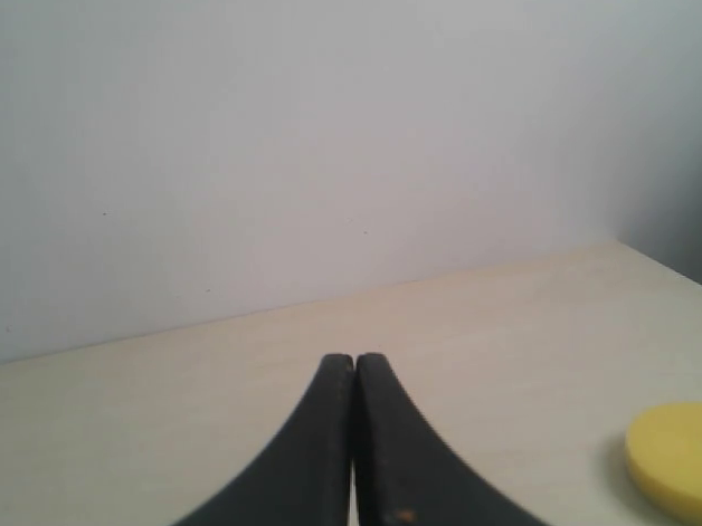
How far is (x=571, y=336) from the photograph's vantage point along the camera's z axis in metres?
0.549

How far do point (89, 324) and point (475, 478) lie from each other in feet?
2.309

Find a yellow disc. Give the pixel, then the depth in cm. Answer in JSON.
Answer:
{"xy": [673, 458], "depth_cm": 36.4}

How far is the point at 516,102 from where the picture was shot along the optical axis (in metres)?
0.638

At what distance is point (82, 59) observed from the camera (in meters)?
0.564

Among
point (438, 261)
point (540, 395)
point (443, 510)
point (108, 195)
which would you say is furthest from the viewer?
point (438, 261)

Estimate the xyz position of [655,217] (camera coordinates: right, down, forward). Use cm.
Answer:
(40.0, -6.1, 72.7)

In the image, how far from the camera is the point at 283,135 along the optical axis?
0.621 metres

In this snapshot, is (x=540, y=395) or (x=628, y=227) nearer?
(x=540, y=395)

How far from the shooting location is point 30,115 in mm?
581

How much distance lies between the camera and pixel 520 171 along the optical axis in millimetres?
676

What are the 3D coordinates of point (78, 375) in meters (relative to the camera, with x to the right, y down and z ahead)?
(-0.308, 0.127, 0.636)

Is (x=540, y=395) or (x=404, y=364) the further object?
(x=404, y=364)

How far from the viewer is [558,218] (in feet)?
2.328

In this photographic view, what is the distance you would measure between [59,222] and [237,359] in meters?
0.257

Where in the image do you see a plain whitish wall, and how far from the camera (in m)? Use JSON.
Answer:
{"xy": [331, 128], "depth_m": 0.624}

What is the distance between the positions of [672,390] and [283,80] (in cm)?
47.3

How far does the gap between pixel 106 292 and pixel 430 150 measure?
426 mm

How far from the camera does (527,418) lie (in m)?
0.454
